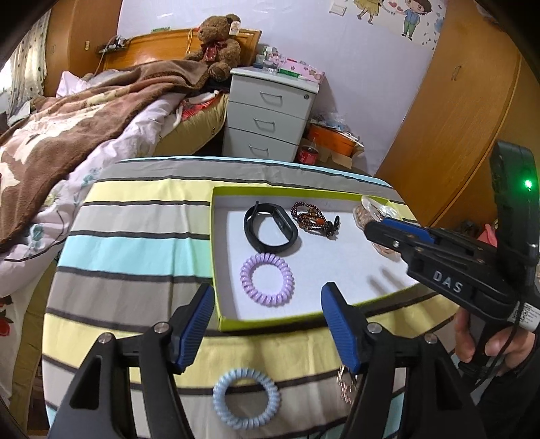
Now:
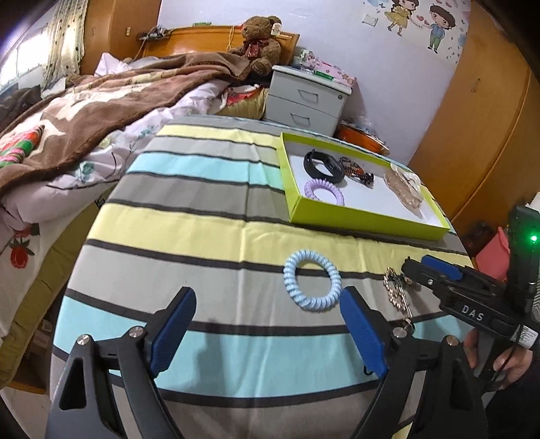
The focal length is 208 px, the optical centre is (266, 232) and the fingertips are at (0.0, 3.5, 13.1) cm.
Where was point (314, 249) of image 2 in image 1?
[248, 362]
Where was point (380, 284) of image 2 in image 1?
[332, 382]
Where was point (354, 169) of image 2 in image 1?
[311, 220]
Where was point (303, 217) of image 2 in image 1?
[232, 327]
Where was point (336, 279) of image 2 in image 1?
[273, 397]
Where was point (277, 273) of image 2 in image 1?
[207, 396]
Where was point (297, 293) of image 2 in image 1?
[229, 418]
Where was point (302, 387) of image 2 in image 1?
out of view
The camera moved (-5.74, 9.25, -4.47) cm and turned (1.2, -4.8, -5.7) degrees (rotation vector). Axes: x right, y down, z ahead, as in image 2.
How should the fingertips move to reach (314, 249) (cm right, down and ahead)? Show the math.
Match in image 1: (248, 362)
Lens distortion: too large to triangulate
Depth by eye ~ 19.1 cm
Right of the camera = (x - centre x) * depth / focal length = (314 - 266) * 19.1 / 208 = 4.4 cm
Down from the camera = (y - centre y) * depth / focal length = (249 - 232) * 19.1 / 208 = 1.6 cm
Offset = (right, down, depth) - fingertips = (4.4, 1.6, 19.1) - (0.0, 3.5, 13.1) = (4.4, -1.9, 6.0) cm
Would the fingertips close on that exact spot? no
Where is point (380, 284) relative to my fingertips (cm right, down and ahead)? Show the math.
Match in image 1: (332, 382)
Lens distortion: too large to triangulate
Depth by eye ~ 18.1 cm
Right of the camera ~ 11.4 cm
Down from the camera ~ 5.2 cm
Offset = (right, down, depth) - fingertips = (11.4, 5.2, 18.1) - (0.0, 3.5, 13.1) = (11.4, 1.7, 5.0) cm
Would the fingertips close on that exact spot? no
